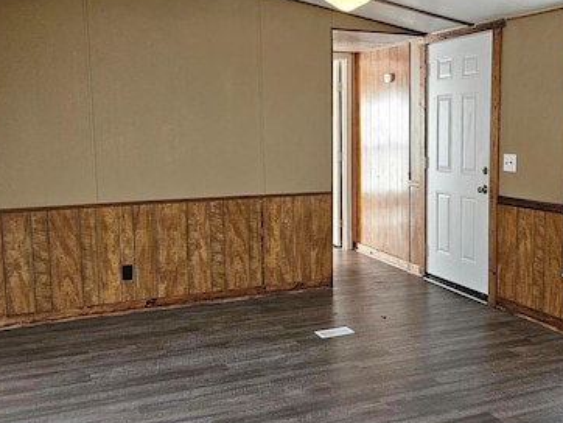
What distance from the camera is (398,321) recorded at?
5.01m

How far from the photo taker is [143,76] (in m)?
5.41

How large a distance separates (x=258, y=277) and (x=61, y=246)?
1560 mm

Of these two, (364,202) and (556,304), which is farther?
(364,202)

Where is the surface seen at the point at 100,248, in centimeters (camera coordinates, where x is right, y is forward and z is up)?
(-136, 540, -28)

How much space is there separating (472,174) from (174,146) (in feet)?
7.82

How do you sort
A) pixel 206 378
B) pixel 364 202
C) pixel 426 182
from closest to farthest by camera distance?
pixel 206 378 < pixel 426 182 < pixel 364 202

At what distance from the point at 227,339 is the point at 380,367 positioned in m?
1.15

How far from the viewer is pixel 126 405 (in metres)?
3.68

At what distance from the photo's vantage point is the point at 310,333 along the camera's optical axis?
4781 millimetres

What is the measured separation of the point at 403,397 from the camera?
3.62 meters

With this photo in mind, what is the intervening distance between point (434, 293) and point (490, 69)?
1.92 m

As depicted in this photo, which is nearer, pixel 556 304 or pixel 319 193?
pixel 556 304

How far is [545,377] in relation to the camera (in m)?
3.82

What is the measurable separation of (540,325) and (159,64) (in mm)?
3444

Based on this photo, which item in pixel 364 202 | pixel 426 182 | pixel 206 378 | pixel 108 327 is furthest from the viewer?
pixel 364 202

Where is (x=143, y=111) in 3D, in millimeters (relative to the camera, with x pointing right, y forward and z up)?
(-1041, 5432, 767)

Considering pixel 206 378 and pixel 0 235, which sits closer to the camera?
pixel 206 378

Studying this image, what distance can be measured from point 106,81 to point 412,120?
2.71m

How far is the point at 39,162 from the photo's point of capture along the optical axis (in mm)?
5217

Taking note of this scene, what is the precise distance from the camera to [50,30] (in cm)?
514

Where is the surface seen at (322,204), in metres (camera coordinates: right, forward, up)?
(0.36, 6.01, 0.06)

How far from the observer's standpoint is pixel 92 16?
5.23 m
